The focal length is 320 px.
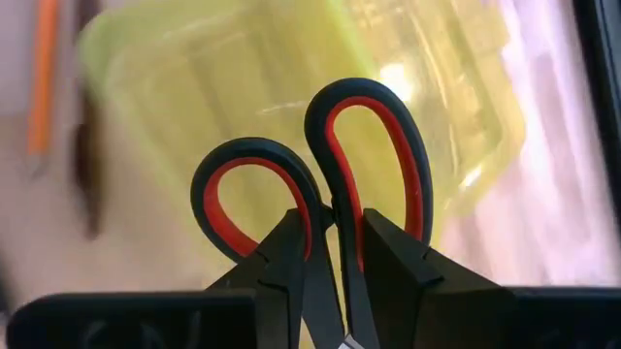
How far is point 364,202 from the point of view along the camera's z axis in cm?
24.5

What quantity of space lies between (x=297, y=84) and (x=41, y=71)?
0.15m

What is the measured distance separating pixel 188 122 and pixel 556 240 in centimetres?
39.1

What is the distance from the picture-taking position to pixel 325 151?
9.7cm

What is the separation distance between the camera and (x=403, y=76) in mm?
258

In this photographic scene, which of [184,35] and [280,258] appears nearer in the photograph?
[280,258]

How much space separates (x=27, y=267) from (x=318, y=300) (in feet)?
0.55

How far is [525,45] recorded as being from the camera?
31.7 centimetres

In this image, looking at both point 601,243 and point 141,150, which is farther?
point 601,243

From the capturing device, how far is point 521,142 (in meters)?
0.32

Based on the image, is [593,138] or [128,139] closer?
[128,139]

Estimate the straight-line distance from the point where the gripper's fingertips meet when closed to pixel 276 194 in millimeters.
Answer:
112

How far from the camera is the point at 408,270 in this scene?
2.56 inches

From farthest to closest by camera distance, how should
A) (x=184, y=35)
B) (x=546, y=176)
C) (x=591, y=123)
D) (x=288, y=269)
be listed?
(x=591, y=123) > (x=546, y=176) > (x=184, y=35) > (x=288, y=269)

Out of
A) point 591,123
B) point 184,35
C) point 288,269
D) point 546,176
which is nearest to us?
point 288,269

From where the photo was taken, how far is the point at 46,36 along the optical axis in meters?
0.17

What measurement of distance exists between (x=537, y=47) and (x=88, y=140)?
406 mm

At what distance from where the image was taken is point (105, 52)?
178 mm

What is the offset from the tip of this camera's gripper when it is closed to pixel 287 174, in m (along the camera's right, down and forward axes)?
(-0.017, -0.019, -0.012)

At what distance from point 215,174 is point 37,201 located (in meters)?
0.14

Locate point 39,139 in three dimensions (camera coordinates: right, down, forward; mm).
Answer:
(-145, -19, 167)

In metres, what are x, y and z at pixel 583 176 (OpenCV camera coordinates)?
(0.315, 0.002, 0.360)

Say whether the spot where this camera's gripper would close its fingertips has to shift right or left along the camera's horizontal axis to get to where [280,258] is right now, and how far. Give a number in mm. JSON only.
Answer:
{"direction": "left", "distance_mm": 17}

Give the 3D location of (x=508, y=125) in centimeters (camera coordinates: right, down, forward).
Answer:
(19.6, -4.9, 30.9)

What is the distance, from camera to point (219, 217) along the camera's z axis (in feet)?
0.34

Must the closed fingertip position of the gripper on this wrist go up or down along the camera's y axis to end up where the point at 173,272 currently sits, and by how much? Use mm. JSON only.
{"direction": "down", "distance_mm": 42}

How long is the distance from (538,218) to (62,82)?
420mm
